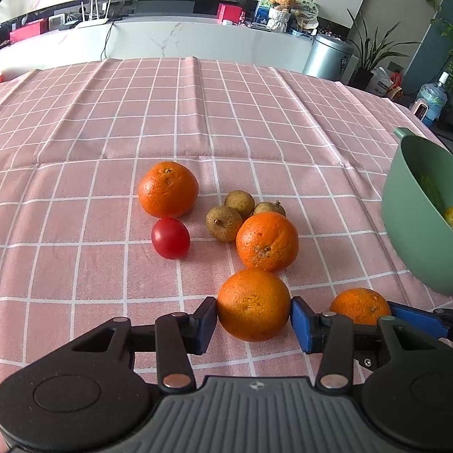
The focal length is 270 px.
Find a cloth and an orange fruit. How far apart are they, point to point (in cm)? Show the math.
Cloth: pixel (62, 144), depth ≈ 22.2 cm
Orange fruit: pixel (254, 300), depth ≈ 13.6 cm
Gap in the image plane ≈ 25.0 cm
Depth gap = 22.2 - 13.6 = 8.6 cm
Straight-line distance = √(gap in the image plane² + depth gap²) = √(25.0² + 8.6²) = 26.4 cm
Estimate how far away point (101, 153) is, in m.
0.229
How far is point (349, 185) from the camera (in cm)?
28.6
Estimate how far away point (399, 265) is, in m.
0.240
